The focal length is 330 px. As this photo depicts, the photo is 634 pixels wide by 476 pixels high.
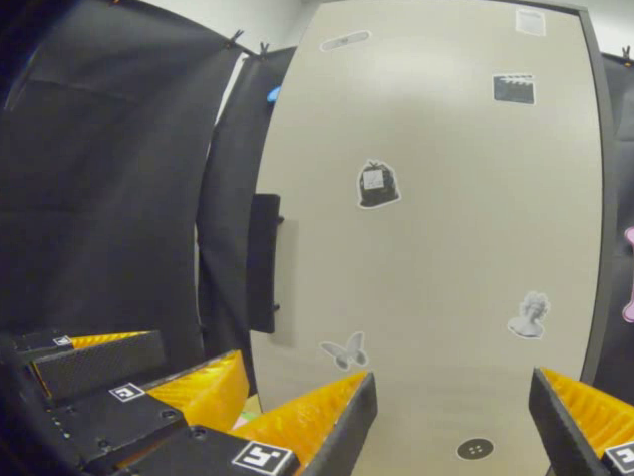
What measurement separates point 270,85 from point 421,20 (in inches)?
18.94

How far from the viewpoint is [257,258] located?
22.6 cm

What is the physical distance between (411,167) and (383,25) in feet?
0.511

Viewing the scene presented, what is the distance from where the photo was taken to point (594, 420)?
0.060 metres

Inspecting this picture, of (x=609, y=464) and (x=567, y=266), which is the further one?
(x=567, y=266)

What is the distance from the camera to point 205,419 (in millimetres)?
98

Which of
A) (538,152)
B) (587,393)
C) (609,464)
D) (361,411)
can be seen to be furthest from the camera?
(538,152)

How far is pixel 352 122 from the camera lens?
21.6 cm

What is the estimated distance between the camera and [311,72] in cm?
23.7

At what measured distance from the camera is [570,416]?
0.222 ft

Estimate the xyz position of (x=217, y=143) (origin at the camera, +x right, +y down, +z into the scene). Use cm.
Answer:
(-21.7, -20.8, 61.1)

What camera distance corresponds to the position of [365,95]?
215mm

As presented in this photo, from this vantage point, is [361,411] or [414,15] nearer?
[361,411]

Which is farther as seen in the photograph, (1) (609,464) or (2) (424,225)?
(2) (424,225)

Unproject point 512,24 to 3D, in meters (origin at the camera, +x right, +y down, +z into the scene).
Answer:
(0.131, -0.205, 0.173)

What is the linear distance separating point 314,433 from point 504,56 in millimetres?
279

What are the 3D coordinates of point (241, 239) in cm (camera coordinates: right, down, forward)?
(-14.3, 0.2, 58.9)

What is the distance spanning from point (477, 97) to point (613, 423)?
0.224 metres

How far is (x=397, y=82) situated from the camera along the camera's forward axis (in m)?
0.206

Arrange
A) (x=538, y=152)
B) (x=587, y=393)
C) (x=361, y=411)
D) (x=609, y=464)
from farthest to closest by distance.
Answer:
(x=538, y=152), (x=361, y=411), (x=587, y=393), (x=609, y=464)

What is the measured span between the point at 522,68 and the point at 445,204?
0.134 m

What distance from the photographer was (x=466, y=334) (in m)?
0.178

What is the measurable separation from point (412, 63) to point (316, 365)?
0.848ft
